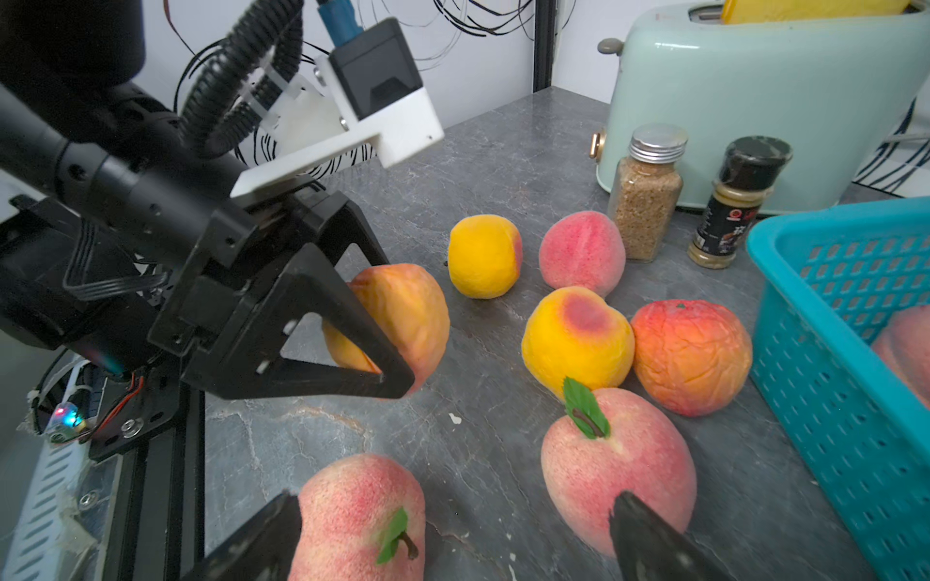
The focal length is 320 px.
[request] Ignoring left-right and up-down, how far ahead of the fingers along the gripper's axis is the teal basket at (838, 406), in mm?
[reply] 65 millimeters
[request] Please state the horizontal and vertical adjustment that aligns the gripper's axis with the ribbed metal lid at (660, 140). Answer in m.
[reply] 0.166 meters to the right, 0.071 meters up
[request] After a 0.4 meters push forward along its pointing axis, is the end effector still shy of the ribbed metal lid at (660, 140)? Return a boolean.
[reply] False
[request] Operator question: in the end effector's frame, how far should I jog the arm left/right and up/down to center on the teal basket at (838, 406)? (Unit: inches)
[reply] 7.8 inches to the right, 1.5 inches down
